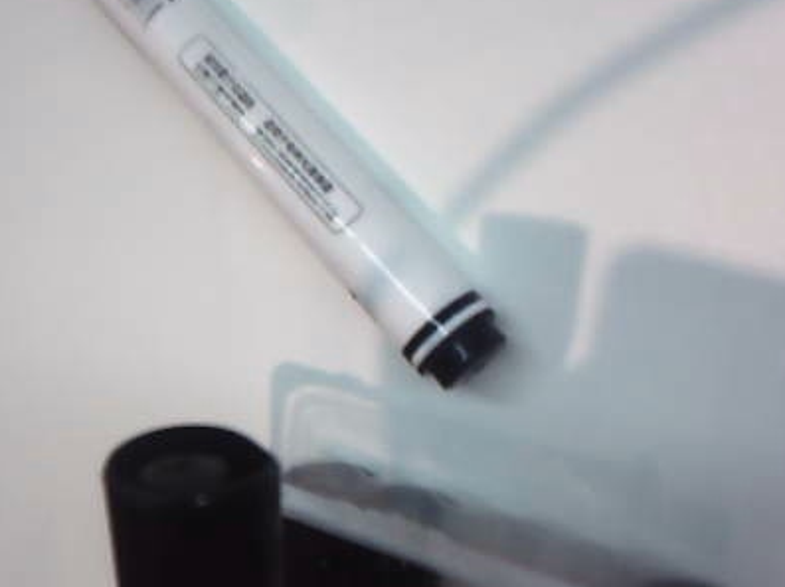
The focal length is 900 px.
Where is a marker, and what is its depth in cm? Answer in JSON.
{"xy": [394, 269], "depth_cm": 13.4}
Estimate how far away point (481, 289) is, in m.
0.141
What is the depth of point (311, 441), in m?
0.170
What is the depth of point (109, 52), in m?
0.179
